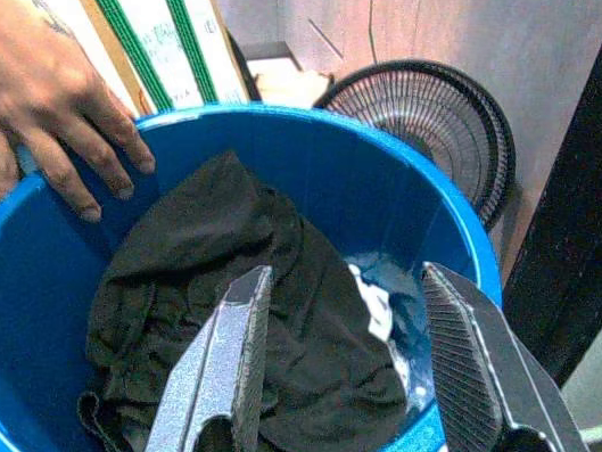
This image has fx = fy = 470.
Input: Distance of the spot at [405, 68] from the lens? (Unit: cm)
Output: 69.6 centimetres
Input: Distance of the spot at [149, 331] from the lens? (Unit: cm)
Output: 34.0 centimetres
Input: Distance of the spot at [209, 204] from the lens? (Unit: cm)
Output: 36.7 centimetres
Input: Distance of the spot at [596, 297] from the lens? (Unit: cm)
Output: 54.5 centimetres
